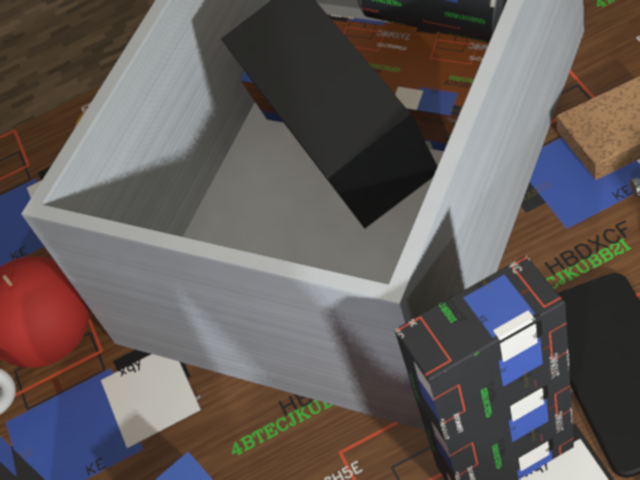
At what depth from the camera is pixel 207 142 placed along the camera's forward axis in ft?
2.945

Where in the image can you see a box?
(493, 376)

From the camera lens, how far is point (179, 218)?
88.1 centimetres

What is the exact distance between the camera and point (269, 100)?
76.2 centimetres

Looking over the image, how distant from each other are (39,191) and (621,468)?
412 mm

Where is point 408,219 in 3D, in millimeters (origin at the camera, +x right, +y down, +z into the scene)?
(68, -16, 855)

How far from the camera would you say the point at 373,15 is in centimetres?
83.6

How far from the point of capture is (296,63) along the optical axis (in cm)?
76.6

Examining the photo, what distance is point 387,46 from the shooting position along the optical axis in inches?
33.92

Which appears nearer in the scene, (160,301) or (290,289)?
(290,289)

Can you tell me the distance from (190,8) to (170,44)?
0.036 meters

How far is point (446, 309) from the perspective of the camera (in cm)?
59.3

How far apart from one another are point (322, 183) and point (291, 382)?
0.187 metres

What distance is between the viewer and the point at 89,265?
2.434 ft

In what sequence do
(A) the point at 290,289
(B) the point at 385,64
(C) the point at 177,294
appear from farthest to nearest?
(B) the point at 385,64
(C) the point at 177,294
(A) the point at 290,289

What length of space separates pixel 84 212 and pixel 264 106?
0.712 ft

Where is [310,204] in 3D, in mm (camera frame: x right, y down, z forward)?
(-8, -28, 883)

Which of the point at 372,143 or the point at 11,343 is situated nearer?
the point at 372,143
